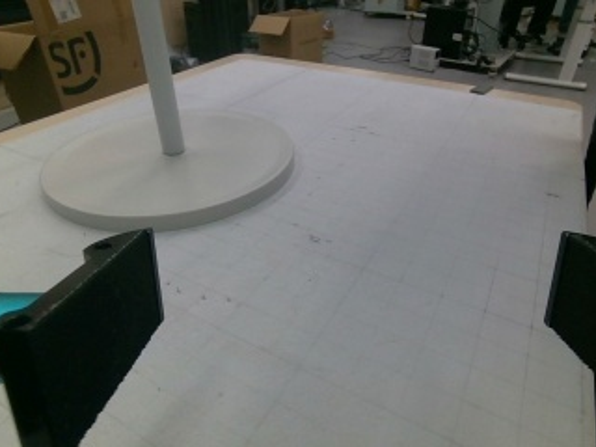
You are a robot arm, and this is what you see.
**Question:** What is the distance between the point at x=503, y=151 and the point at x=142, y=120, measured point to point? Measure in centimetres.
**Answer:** 38.0 centimetres

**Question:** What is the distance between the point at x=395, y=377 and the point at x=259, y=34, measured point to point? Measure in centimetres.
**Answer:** 305.0 centimetres

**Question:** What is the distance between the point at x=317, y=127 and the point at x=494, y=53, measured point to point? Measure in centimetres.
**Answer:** 331.2 centimetres

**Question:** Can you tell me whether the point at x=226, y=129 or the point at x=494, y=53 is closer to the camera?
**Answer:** the point at x=226, y=129

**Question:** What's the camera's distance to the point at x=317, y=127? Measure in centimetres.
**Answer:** 45.8 centimetres

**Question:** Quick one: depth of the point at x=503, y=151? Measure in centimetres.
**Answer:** 40.7 centimetres

